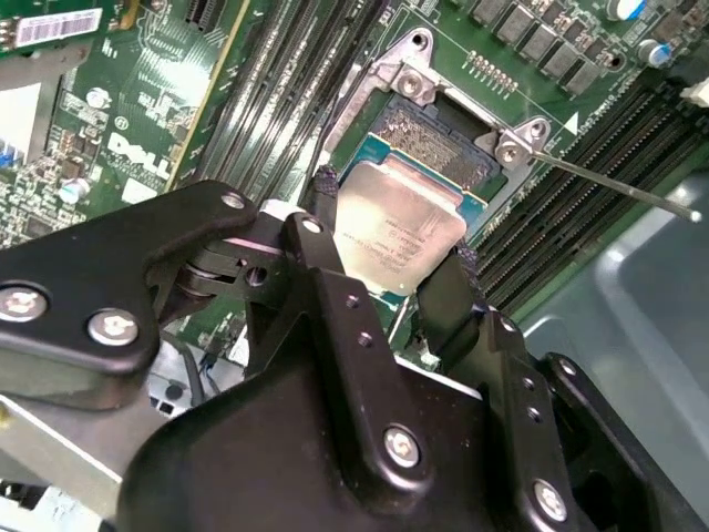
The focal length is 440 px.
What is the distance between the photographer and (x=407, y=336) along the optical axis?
0.230 metres

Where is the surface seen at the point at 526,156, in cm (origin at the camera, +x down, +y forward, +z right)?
(-4.1, 16.8, 6.7)

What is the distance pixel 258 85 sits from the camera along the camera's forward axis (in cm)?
16.1

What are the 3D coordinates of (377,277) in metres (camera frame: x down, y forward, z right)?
(0.005, 0.155, 0.009)

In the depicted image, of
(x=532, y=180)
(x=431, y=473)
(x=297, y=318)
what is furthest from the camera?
(x=532, y=180)

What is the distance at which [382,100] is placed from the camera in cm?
16.3

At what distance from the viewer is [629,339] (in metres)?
0.165

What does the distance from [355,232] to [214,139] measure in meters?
0.072

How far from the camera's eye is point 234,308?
22.7 centimetres

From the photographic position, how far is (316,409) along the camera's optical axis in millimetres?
69

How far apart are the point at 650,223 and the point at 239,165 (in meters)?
0.172

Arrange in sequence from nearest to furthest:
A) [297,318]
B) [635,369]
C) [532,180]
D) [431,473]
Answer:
[431,473], [297,318], [635,369], [532,180]

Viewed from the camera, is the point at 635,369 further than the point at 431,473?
Yes

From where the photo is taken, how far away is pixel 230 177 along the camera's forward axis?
18.2 centimetres

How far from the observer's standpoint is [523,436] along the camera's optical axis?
7.7 centimetres

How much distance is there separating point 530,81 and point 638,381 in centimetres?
11.4

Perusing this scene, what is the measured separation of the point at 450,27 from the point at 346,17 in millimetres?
36

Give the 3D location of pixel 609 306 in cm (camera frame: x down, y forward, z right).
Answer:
(1.8, 18.1, 10.6)

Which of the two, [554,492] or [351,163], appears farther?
[351,163]

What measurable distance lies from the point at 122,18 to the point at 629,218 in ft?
0.677

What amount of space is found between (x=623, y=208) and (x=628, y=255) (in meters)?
0.022

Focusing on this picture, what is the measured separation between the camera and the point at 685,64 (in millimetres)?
137
